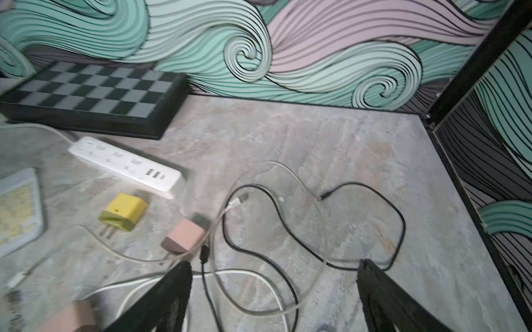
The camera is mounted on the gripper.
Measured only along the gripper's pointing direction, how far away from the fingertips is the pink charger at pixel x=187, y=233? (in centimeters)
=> ~13.1 cm.
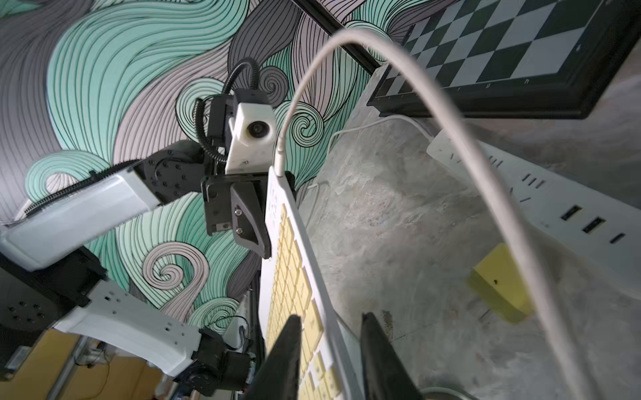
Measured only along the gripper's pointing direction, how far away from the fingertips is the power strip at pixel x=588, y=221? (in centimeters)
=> ~6.9 cm.
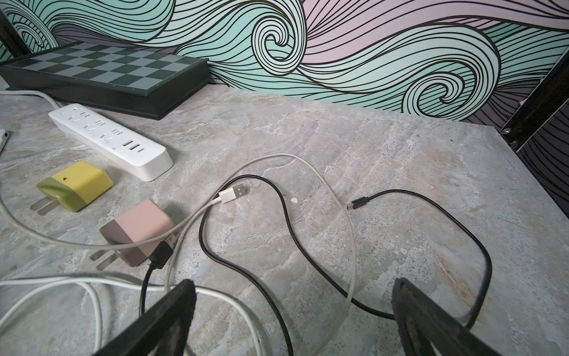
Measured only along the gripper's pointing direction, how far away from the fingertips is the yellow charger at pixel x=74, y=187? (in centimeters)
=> ~12.0 cm.
